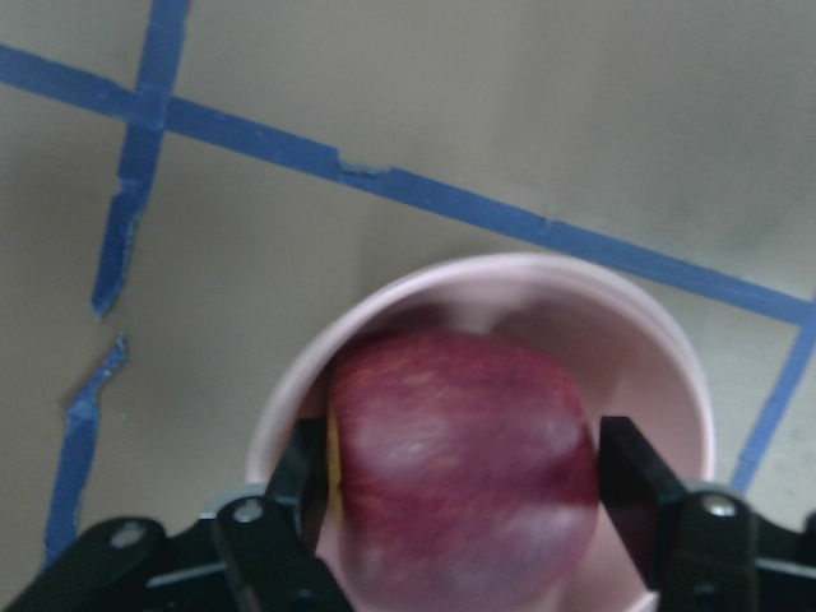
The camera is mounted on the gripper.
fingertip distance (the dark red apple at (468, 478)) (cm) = 2
